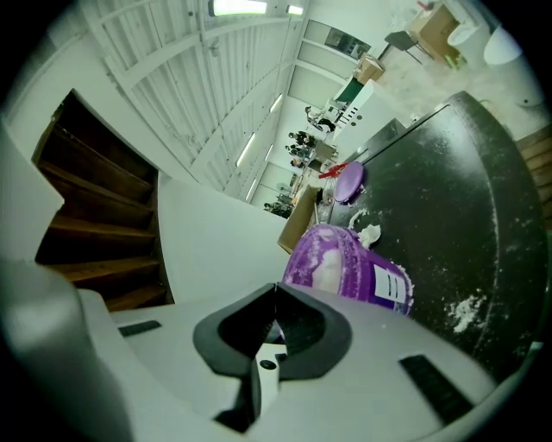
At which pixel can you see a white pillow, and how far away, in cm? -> The camera can't see the white pillow from here.
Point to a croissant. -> I don't see the croissant anywhere in the frame.
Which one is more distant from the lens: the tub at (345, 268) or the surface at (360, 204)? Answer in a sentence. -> When the tub at (345, 268) and the surface at (360, 204) are compared by camera distance, the farther is the surface at (360, 204).
